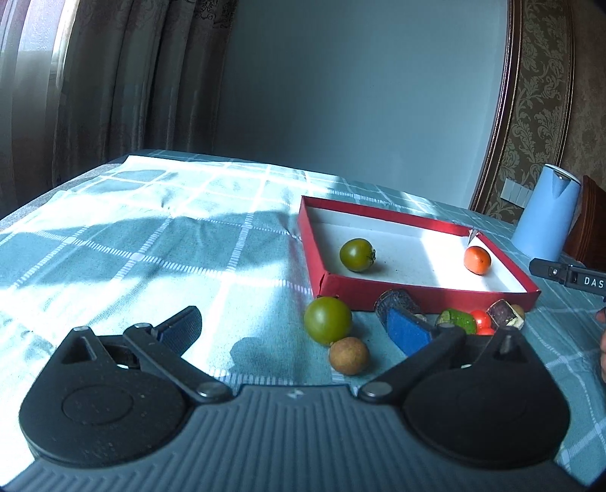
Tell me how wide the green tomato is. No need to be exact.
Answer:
0.04m
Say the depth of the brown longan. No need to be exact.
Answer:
0.16m
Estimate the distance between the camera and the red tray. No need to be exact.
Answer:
0.22m
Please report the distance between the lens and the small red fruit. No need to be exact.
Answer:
0.22m
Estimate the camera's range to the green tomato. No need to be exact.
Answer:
0.28m
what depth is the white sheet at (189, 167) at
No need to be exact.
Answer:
0.51m
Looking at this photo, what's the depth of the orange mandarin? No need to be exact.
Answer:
0.33m
